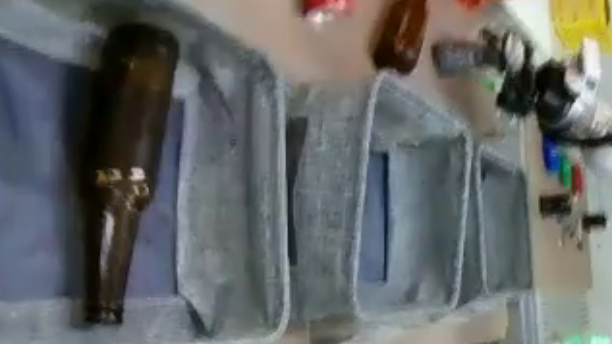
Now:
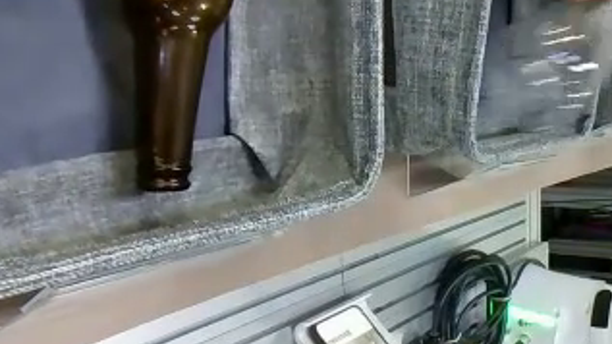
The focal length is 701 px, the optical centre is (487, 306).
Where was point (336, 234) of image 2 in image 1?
out of view
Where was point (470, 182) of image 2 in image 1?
out of view
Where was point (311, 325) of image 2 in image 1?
out of view
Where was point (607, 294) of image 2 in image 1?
out of view
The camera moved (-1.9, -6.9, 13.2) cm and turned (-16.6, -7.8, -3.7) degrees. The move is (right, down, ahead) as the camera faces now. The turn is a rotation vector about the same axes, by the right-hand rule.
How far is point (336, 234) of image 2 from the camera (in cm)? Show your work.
Same point in image 1: out of view, so can't triangulate
Depth by eye ≈ 46.7 cm
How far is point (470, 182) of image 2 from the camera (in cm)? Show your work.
Same point in image 1: out of view, so can't triangulate
Depth by eye ≈ 62.8 cm
